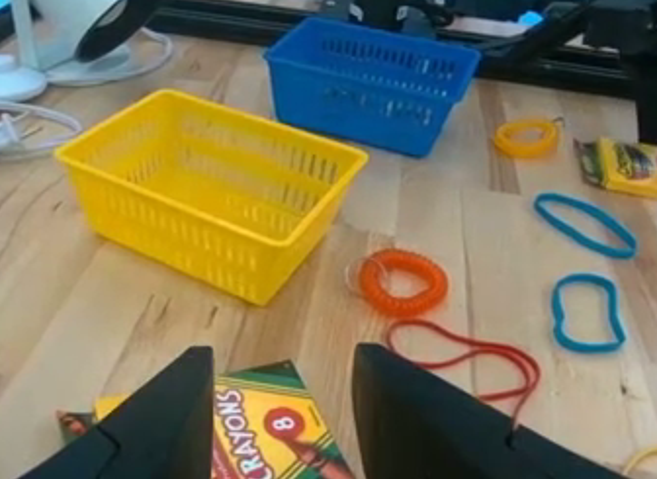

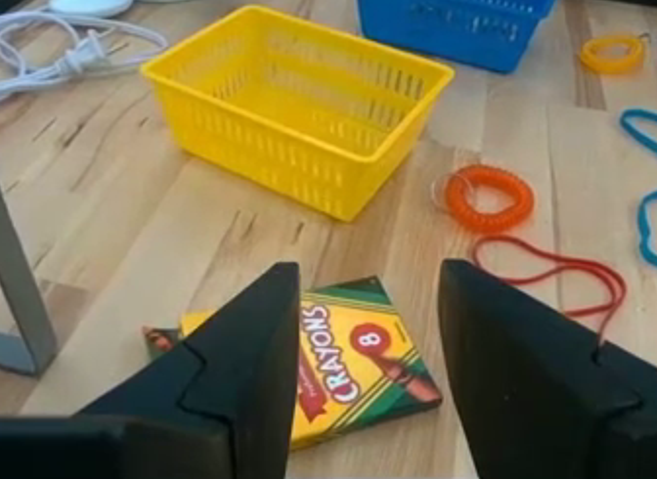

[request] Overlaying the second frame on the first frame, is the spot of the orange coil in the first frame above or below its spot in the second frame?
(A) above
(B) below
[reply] B
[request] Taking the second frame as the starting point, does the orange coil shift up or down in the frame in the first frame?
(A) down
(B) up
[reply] A
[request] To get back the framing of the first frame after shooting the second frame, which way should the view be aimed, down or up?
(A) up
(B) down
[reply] A
